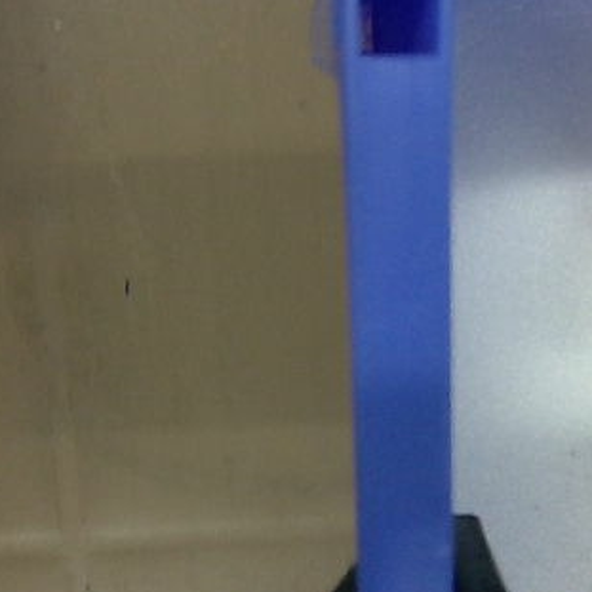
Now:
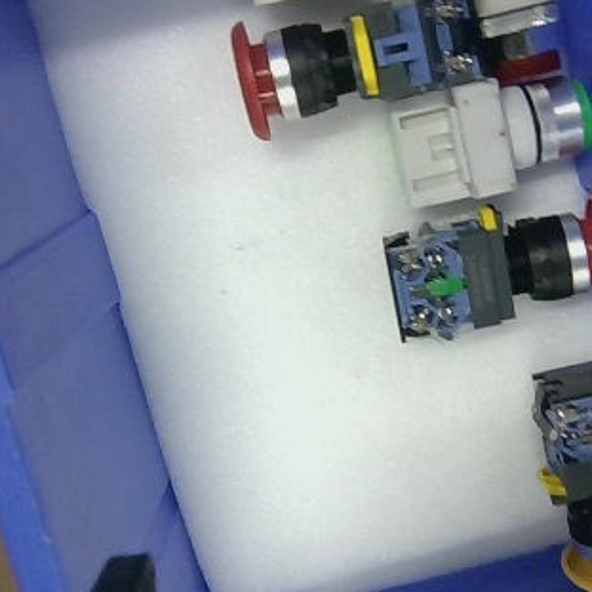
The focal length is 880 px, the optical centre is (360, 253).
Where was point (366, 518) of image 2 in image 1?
out of view
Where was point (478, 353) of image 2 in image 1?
out of view
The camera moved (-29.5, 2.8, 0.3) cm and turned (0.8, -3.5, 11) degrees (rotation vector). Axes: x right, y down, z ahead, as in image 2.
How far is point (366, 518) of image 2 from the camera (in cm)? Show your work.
Same point in image 1: out of view, so can't triangulate
Estimated depth ≈ 36.3 cm
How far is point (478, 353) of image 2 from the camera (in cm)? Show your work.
Same point in image 1: out of view, so can't triangulate
Estimated depth ≈ 35.1 cm
